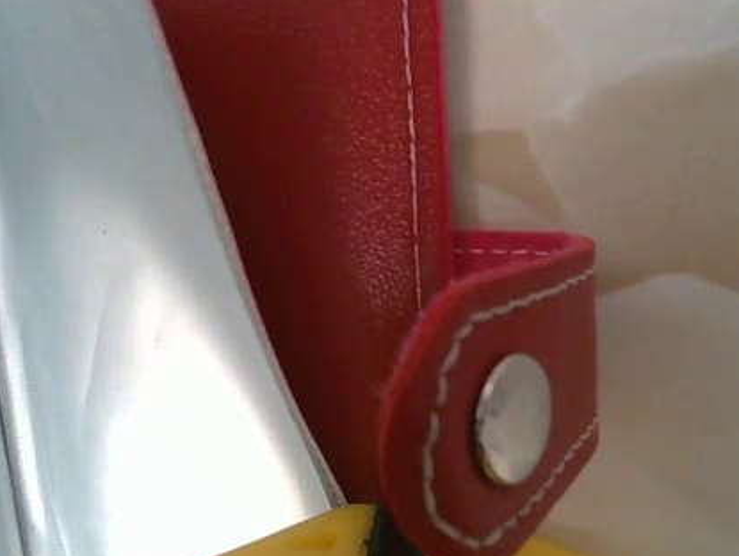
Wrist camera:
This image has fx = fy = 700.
Measure how far the spot at x=401, y=34 and the red cover at x=305, y=106 are from each other. (Unit: meters)
Roughly 0.015 meters in a straight line.
What's the camera depth reading for the red cover at x=305, y=106? (Unit: meters)
The red cover at x=305, y=106 sits about 0.088 meters away.
Compute the depth of the spot at x=641, y=410 in camera coordinates. (Unit: meters)
Somewhere near 0.083 meters.
